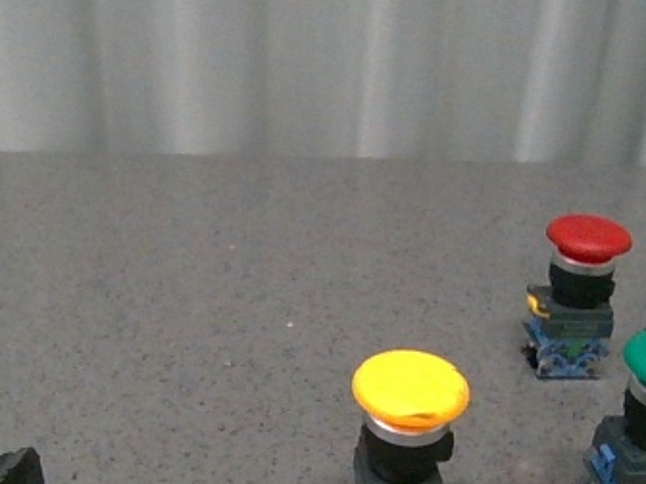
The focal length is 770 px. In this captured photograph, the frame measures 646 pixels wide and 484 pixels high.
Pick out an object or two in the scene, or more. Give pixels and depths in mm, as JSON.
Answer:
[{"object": "tabletop", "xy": [49, 333], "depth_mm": 408}, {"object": "yellow button", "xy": [410, 390], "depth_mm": 251}]

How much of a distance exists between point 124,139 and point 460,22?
1.022ft

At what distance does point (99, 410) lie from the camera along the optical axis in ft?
1.14

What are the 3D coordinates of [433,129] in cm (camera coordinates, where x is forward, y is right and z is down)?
(69.7, 9.7, -9.8)

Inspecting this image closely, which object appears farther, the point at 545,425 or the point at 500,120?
the point at 500,120

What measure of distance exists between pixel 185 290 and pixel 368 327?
11.3 centimetres

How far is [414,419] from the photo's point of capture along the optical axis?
0.24m

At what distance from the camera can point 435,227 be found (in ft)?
1.84

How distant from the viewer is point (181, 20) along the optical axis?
636 millimetres

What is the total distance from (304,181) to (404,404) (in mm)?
412

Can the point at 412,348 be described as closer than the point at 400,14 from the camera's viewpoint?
Yes

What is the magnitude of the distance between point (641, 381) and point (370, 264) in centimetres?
24.5

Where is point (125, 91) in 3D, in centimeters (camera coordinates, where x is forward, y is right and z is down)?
(68.5, -17.5, -13.4)

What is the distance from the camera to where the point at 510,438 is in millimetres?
343

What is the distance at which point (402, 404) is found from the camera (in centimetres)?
24.5

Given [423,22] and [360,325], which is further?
[423,22]

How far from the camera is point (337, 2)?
0.65 metres

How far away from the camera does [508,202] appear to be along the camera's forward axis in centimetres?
61.3
